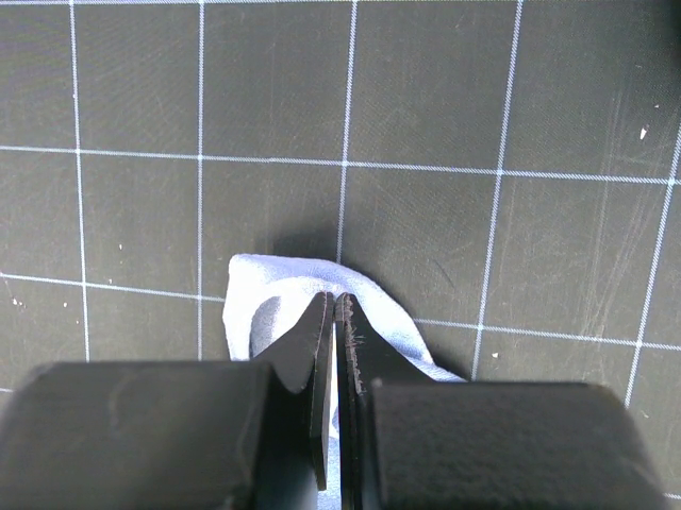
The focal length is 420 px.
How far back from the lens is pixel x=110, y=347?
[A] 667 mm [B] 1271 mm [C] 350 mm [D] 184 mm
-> C
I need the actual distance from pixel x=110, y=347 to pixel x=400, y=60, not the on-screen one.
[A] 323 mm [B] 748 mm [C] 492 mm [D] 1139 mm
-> A
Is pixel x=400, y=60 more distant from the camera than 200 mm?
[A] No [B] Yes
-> B
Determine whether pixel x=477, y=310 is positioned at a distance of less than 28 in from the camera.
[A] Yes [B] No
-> A
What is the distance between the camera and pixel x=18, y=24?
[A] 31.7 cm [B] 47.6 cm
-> A
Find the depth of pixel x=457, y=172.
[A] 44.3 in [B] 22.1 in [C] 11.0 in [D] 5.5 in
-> C
